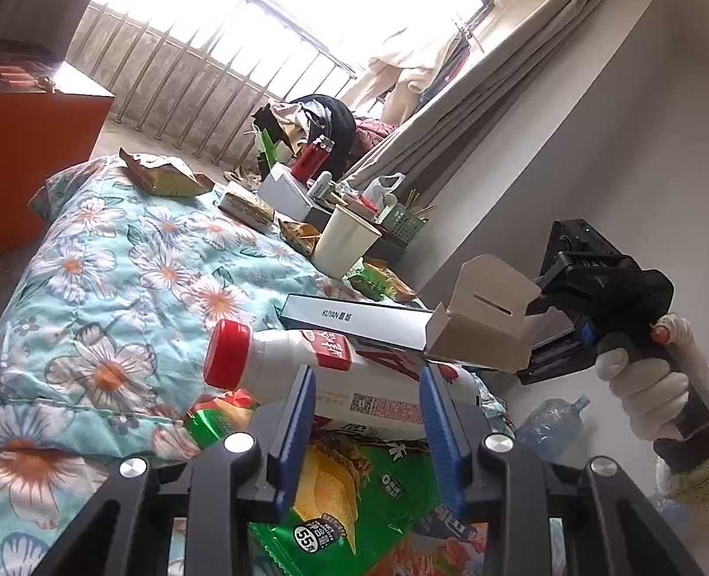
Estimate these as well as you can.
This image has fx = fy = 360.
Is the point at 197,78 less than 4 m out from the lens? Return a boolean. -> True
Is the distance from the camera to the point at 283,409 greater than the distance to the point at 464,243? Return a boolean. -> False
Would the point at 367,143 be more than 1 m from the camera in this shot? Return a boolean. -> True
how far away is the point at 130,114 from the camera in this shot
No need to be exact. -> Approx. 1.7 m.
